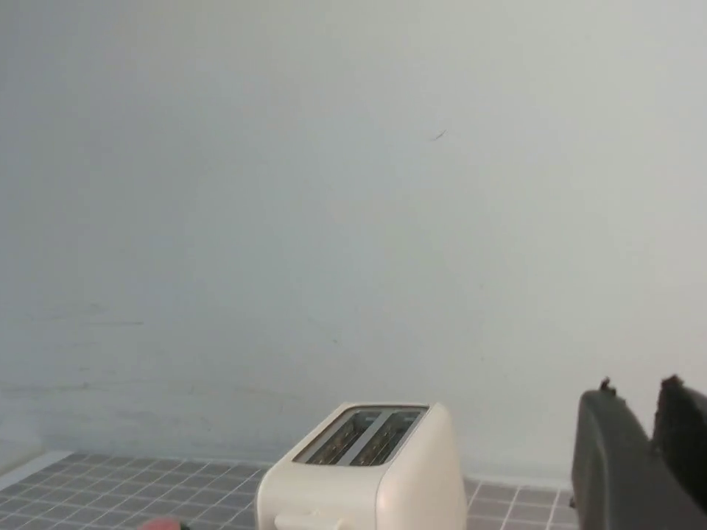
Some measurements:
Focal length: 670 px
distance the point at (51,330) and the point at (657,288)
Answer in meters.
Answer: Somewhere around 0.877 m.
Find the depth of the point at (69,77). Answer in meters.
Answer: 0.935 m from the camera.
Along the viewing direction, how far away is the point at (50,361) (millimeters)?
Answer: Approximately 1080 mm.
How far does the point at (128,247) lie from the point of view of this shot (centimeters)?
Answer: About 96.6 cm from the camera.
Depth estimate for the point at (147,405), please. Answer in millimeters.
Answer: Around 1024 mm.
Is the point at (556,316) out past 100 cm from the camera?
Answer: No.
